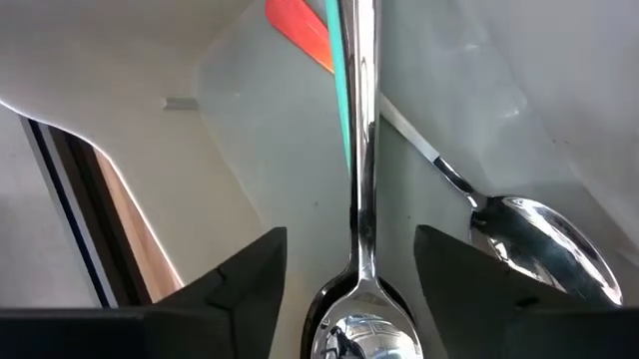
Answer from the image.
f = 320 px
what move, relative to the hand itself, reaches the orange-handled utensil @ (299,24)
Roughly is fine. 0.02 meters left; 0.07 meters up; 0.05 meters forward
The shiny silver metal spoon @ (356,199): nearer than 0.03 meters to the end effector's fingertips? Return a boolean. true
